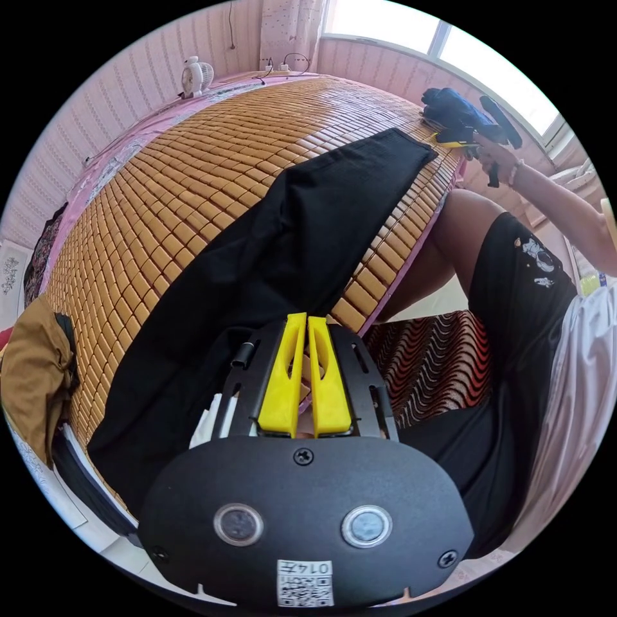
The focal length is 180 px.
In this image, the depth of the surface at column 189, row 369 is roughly 176 millimeters.
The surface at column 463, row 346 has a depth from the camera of 216 millimeters.
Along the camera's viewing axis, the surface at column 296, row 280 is 194 millimeters out.
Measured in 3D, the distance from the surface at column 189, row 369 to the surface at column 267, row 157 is 364 millimeters.
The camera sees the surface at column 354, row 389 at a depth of 73 millimeters.
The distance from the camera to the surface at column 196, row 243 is 207 millimeters.
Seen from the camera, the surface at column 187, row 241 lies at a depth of 207 millimeters.
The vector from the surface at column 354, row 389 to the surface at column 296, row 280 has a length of 143 millimeters.
